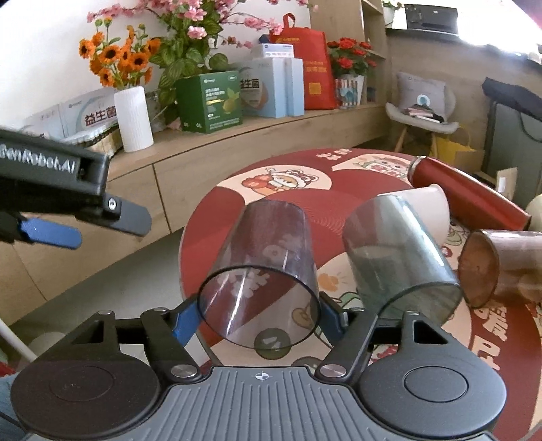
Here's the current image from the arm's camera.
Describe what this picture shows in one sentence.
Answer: A black gripper is positioned at a translucent cup on a red patterned table with other cups lying on it, while flowers, boxes and bags stand on a wooden ledge behind.
Between the spot at 429,65 and the white cup near 430,210, how far is it, in meters?
Answer: about 1.817 meters
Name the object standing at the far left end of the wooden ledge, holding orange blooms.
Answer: A white vase of flowers
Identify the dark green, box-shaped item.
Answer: A green box
